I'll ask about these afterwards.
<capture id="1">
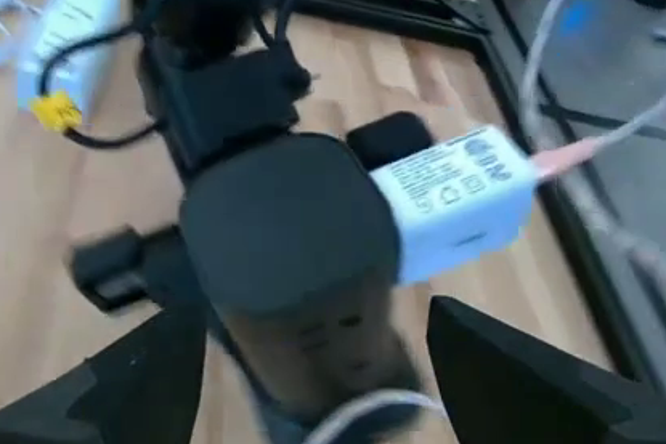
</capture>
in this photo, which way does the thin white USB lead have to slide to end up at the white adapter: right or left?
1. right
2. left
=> 1.
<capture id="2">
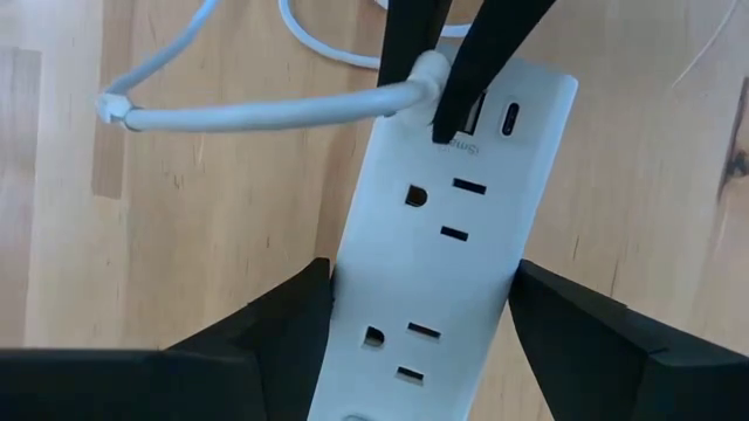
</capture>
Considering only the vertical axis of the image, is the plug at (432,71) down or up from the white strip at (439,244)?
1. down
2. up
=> 2.
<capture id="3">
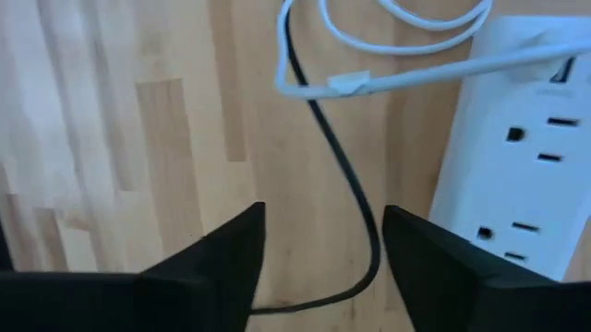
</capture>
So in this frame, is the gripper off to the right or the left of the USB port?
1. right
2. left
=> 2.
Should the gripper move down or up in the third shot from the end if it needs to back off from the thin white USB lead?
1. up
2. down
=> 1.
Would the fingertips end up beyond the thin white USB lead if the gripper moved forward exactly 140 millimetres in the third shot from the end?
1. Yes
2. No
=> 1.
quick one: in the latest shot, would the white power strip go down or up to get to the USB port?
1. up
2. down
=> 1.
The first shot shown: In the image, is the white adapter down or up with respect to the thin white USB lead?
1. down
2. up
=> 2.
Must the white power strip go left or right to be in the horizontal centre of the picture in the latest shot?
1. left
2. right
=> 1.
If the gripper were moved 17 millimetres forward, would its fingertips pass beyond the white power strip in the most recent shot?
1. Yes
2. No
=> 1.
